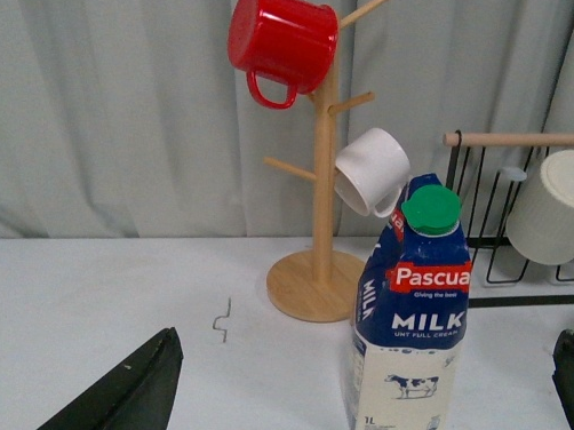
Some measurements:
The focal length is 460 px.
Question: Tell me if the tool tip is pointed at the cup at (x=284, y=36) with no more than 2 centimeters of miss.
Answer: no

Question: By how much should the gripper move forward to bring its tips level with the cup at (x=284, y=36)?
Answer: 29.7 centimeters

